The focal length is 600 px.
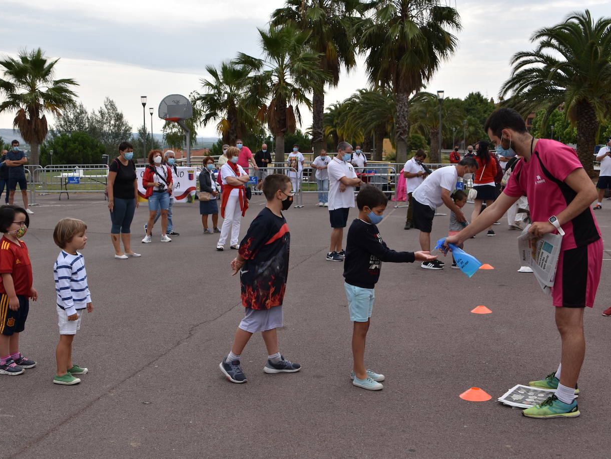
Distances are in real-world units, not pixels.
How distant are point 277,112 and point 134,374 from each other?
23852 millimetres

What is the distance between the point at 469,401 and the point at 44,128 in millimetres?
33376

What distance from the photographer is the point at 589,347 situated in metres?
5.21

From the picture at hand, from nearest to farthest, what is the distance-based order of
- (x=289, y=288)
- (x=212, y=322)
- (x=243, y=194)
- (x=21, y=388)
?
1. (x=21, y=388)
2. (x=212, y=322)
3. (x=289, y=288)
4. (x=243, y=194)

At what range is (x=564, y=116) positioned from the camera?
79.4 ft

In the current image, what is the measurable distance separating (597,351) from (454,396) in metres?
1.66

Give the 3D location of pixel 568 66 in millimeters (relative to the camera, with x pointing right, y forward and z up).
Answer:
(10280, 23806, 6358)

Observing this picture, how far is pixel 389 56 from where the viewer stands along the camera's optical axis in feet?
87.5

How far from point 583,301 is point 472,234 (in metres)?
0.87

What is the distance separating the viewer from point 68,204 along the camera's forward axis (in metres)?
19.8

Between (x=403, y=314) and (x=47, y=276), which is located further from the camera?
(x=47, y=276)

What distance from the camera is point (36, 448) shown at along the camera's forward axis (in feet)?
11.3

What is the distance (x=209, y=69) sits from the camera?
29.0m

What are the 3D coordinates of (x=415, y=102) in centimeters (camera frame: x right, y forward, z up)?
(841, 4621, 966)

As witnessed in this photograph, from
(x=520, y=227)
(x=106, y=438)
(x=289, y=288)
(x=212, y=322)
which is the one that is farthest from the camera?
(x=520, y=227)

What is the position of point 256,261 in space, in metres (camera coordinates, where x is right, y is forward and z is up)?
(-0.36, 4.46, -0.24)

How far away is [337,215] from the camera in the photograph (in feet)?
30.8

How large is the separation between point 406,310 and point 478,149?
16.9 feet

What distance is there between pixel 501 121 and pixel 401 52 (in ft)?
78.7

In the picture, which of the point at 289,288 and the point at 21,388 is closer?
the point at 21,388

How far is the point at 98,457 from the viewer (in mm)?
3363

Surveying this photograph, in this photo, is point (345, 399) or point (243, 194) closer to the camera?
point (345, 399)

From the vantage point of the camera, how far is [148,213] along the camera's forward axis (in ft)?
56.0
